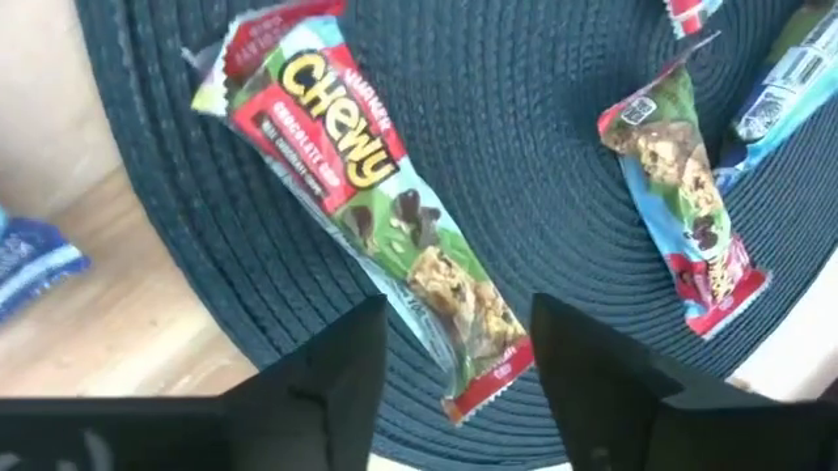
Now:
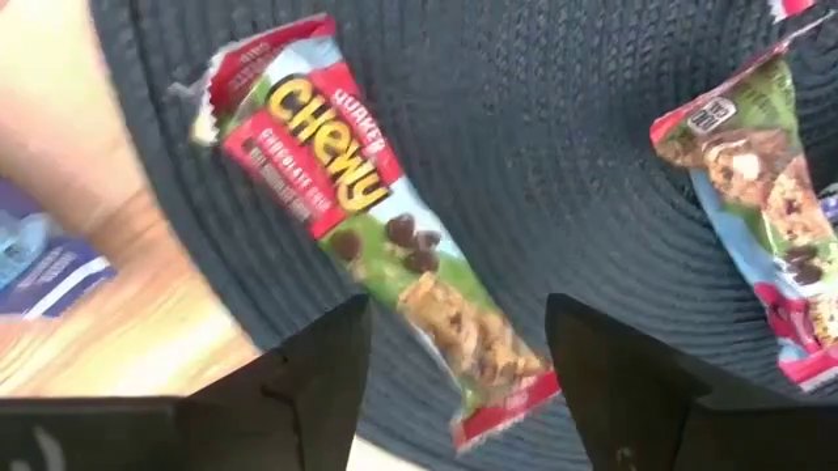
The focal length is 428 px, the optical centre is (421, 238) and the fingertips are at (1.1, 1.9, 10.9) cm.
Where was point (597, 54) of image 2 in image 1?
[551, 58]
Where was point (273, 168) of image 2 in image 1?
[284, 142]
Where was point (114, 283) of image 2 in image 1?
[71, 283]
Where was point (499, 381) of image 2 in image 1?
[492, 349]
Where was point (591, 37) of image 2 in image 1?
[546, 43]
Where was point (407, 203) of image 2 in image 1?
[412, 180]
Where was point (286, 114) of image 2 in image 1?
[298, 89]
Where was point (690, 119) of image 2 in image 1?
[623, 114]
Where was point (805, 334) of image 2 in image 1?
[705, 292]
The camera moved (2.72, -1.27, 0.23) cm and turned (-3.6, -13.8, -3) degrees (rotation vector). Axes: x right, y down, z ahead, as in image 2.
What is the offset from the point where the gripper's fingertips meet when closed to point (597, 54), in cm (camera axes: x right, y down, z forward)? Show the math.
Match in image 1: (551, 58)
Lens distortion: small
With the camera's turn undone = (551, 58) rotated by (3.6, 13.8, 3) degrees = (694, 13)
Disparity in x = 694 - 597 = 97 px
Pixels from centre = 694 - 421 = 273 px
Depth = (focal length * move right - pixels from centre * move ahead) / disparity = (428 * 2.72 - 273 * 0.23) / 97 = (1164.16 - 62.79) / 97 = 1101.37 / 97 = 11.4 cm
Right of the camera = (x - centre x) * depth / focal length = (597 - 421) * 11.4 / 428 = 4.7 cm
Down from the camera = (y - centre y) * depth / focal length = (54 - 238) * 11.4 / 428 = -4.9 cm
From the fingertips = (right, down, depth) - fingertips = (4.7, -4.9, 11.4) - (1.1, 1.9, 10.9) = (3.6, -6.8, 0.5) cm
If I closed now, would that point be between the fingertips? no
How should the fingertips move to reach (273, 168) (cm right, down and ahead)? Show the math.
Match in image 1: (284, 142)
Lens distortion: small
With the camera's turn undone = (284, 142) rotated by (3.6, 13.8, 3) degrees = (396, 114)
Disparity in x = 396 - 273 = 123 px
Pixels from centre = 396 - 421 = -25 px
Depth = (focal length * move right - pixels from centre * move ahead) / disparity = (428 * 2.72 - (-25) * 0.23) / 123 = (1164.16 - (-5.75)) / 123 = 1169.91 / 123 = 9.5 cm
Right of the camera = (x - centre x) * depth / focal length = (273 - 421) * 9.5 / 428 = -3.3 cm
Down from the camera = (y - centre y) * depth / focal length = (168 - 238) * 9.5 / 428 = -1.6 cm
From the fingertips = (right, down, depth) - fingertips = (-3.3, -1.6, 9.5) - (1.1, 1.9, 10.9) = (-4.4, -3.5, -1.4) cm
If I closed now, would that point be between the fingertips? no
